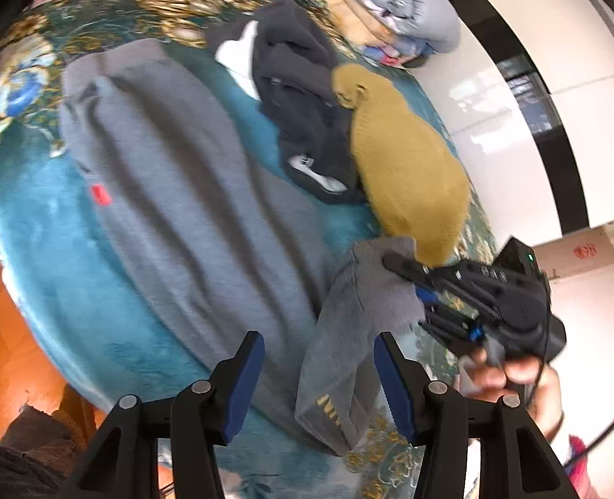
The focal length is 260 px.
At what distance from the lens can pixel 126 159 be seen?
169 mm

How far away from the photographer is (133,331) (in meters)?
0.171

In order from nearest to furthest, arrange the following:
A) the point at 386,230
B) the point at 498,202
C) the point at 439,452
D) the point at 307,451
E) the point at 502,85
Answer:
1. the point at 439,452
2. the point at 307,451
3. the point at 386,230
4. the point at 502,85
5. the point at 498,202

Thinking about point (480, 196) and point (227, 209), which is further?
point (480, 196)

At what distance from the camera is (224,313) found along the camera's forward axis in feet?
0.731

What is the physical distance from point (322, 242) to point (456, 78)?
1.647m

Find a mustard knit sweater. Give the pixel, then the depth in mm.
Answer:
[405, 168], 389 mm

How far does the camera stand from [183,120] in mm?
231

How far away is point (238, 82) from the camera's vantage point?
334 millimetres

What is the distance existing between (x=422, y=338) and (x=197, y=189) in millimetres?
436

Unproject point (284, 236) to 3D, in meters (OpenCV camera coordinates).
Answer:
(-0.025, -0.014, 0.284)

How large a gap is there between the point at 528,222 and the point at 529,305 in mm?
1889

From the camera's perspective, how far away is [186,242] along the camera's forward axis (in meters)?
0.208

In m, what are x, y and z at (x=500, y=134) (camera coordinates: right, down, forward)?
(1.216, -0.761, 1.208)

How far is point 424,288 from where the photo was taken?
0.200 meters

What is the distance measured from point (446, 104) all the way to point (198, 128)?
5.538 ft

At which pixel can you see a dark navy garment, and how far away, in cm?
[307, 126], 31.6 cm

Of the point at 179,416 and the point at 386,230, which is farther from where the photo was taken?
the point at 386,230

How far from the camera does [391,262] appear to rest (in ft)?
0.681

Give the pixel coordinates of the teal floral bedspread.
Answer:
[53,241]
